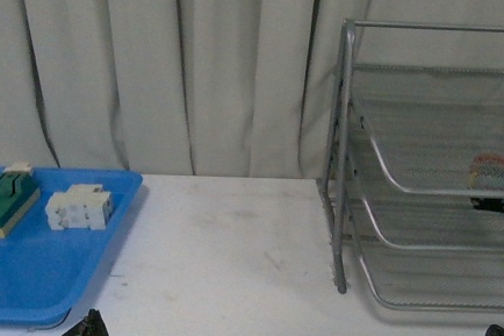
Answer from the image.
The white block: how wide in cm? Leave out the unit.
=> 8.6
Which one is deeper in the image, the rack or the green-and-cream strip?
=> green-and-cream strip
